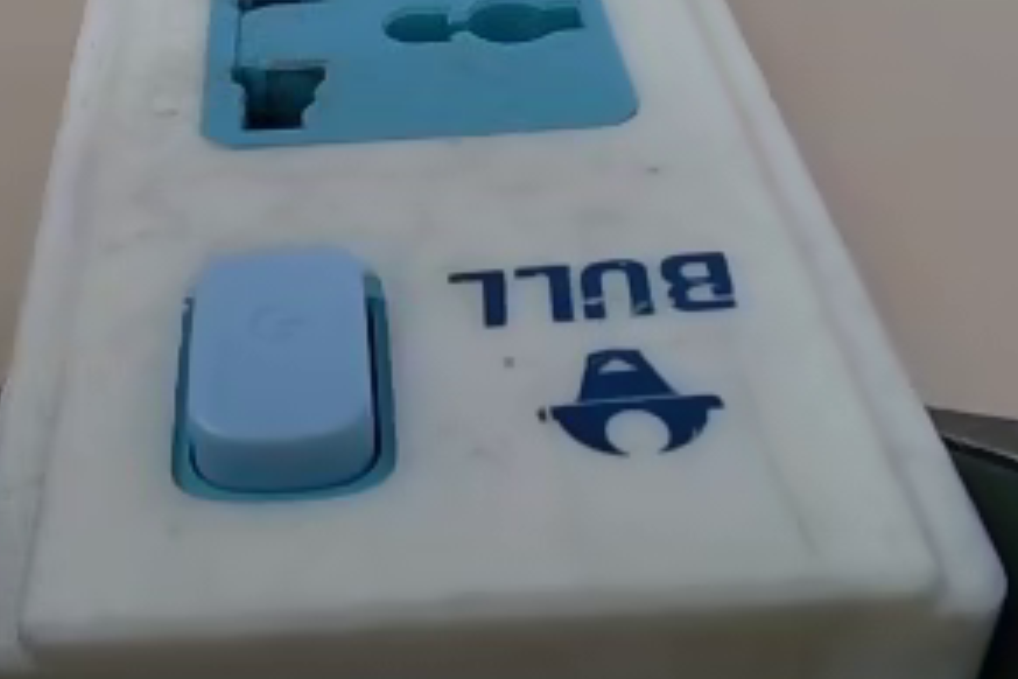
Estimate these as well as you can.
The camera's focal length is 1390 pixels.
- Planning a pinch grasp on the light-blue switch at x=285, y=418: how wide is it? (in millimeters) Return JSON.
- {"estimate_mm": 10}
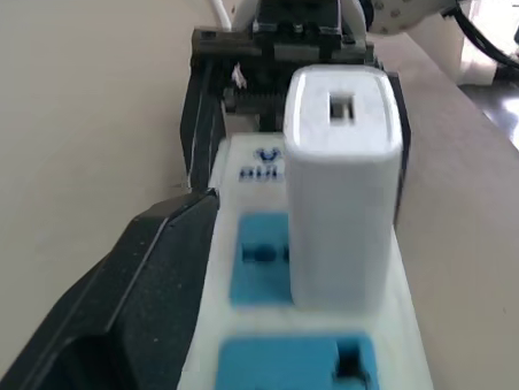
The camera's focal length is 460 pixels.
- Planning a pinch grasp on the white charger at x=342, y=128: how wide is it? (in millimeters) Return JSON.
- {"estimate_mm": 24}
